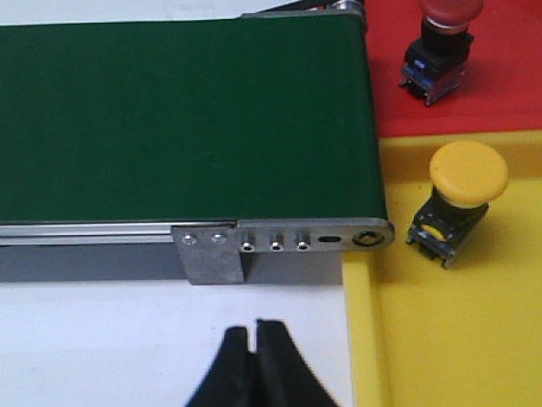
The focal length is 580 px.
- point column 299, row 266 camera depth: 361 mm
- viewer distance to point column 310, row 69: 350 mm
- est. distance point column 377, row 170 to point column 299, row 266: 83 mm
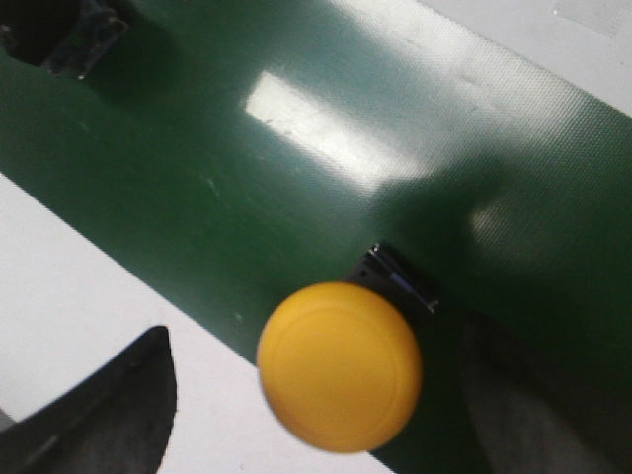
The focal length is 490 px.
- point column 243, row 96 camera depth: 194 mm
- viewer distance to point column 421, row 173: 178 mm
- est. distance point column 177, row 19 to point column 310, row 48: 59 mm
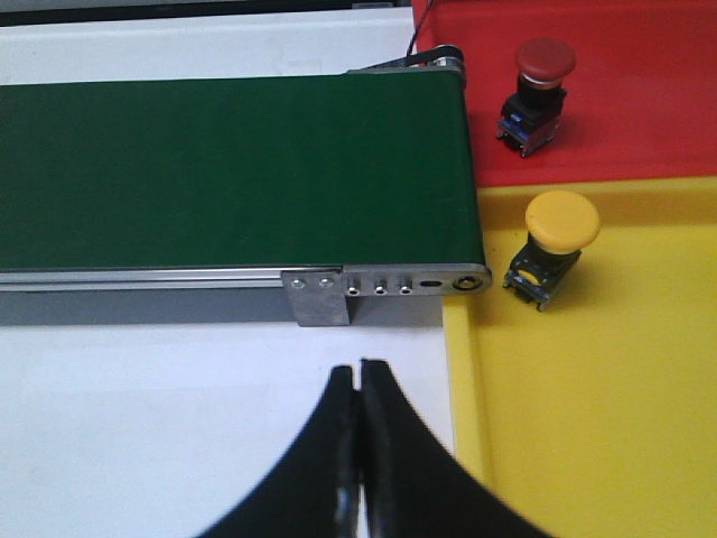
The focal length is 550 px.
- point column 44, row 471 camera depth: 319 mm
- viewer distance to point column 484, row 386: 327 mm
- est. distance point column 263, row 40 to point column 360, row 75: 178 mm
